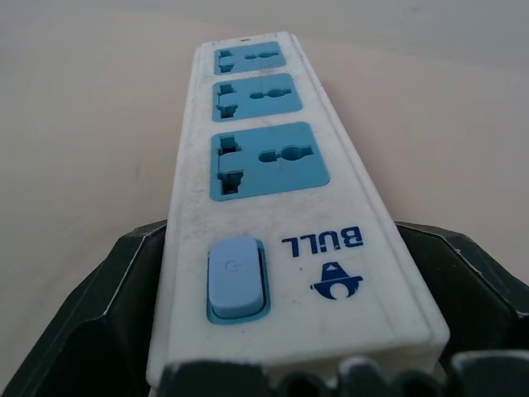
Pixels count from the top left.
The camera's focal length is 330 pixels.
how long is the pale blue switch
About 17 millimetres
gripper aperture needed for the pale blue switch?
About 11 millimetres
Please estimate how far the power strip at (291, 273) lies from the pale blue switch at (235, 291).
About 13 millimetres
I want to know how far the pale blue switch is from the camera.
About 64 millimetres
